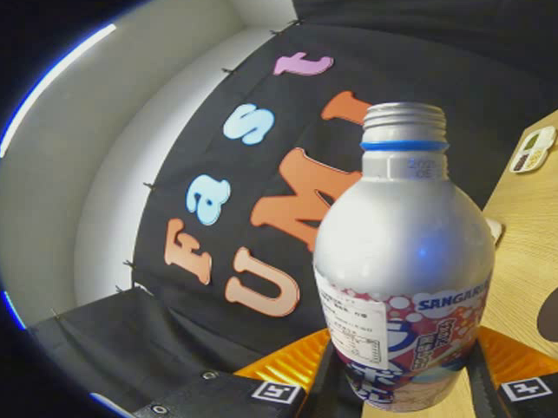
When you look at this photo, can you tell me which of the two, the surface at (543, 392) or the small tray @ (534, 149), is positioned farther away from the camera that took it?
the small tray @ (534, 149)
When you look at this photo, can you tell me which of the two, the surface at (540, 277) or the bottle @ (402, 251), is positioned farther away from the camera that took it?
the surface at (540, 277)
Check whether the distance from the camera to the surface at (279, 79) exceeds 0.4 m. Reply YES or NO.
YES
